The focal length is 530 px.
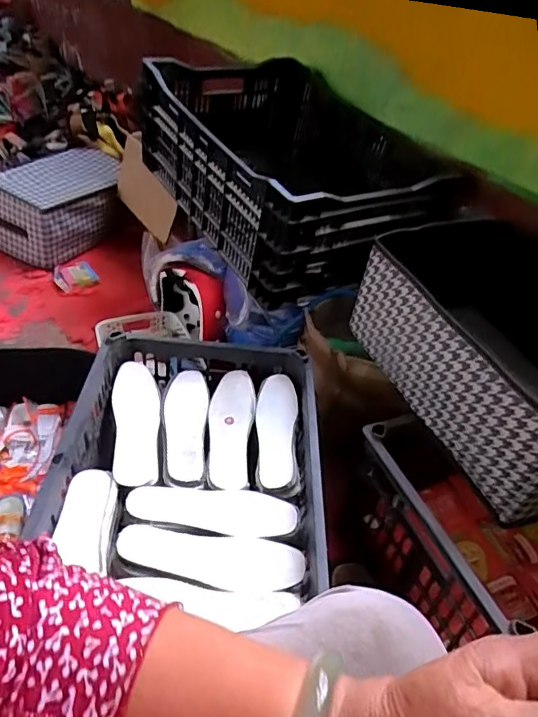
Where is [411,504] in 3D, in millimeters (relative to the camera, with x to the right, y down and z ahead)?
(197, 201, 727)

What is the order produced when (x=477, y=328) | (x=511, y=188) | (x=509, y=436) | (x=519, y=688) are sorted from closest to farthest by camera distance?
(x=519, y=688), (x=509, y=436), (x=511, y=188), (x=477, y=328)

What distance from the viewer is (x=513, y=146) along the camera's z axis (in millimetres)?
889

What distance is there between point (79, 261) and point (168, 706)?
56.35 inches

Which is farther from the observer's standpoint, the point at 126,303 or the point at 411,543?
the point at 126,303

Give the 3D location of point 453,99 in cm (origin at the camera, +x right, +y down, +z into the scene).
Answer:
(41.3, -58.0, 117.8)

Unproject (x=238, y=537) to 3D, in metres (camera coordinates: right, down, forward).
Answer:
(-0.040, 0.230, 0.676)

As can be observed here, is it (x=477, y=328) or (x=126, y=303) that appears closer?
(x=477, y=328)

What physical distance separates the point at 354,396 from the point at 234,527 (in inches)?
14.38

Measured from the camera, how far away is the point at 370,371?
88.3 centimetres

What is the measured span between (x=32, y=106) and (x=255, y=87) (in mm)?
1282

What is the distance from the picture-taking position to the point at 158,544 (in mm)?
668

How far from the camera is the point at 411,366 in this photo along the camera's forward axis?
770 millimetres

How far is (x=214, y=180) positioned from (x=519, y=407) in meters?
0.68

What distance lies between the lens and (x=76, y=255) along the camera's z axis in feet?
5.09

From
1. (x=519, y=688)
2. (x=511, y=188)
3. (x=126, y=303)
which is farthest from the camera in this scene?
(x=126, y=303)

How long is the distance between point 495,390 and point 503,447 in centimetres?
7.3

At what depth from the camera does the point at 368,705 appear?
22.0 centimetres

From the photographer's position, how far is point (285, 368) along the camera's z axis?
0.90 meters

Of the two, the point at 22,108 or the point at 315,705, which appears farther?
the point at 22,108

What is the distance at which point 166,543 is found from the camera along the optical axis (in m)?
0.67

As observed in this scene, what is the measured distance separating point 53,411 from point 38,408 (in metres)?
0.03

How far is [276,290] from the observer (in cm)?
94.0
